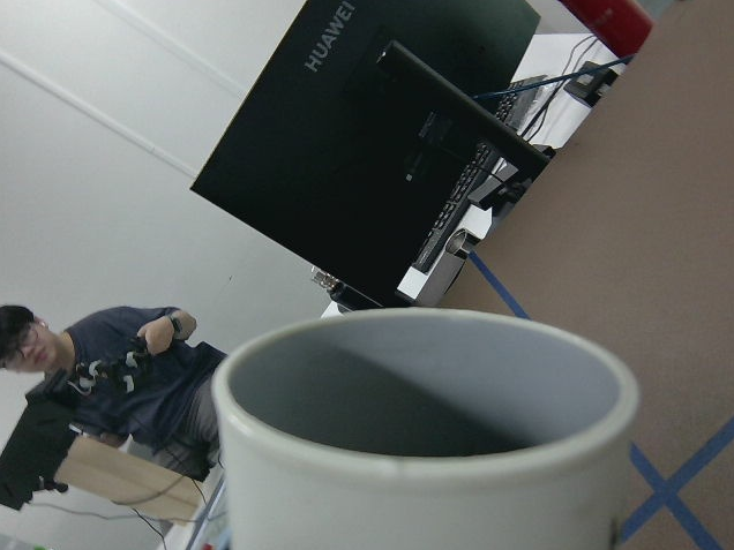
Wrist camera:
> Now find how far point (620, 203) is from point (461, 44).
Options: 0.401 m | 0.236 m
0.401 m
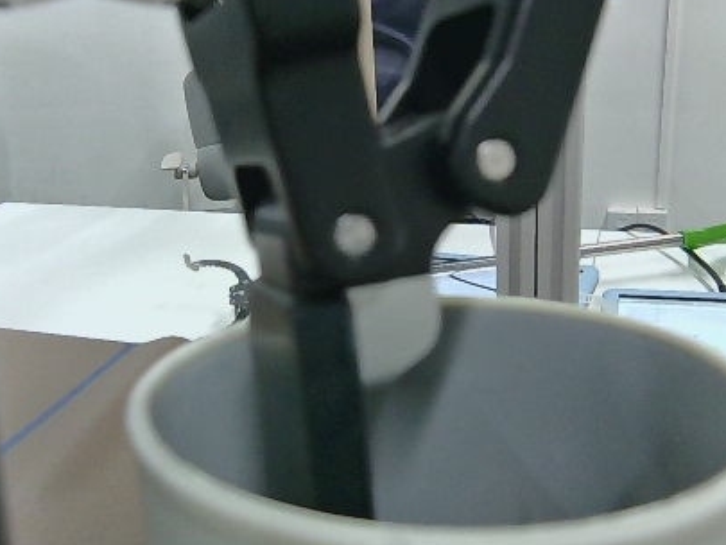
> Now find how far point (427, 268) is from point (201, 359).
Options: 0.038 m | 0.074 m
0.038 m
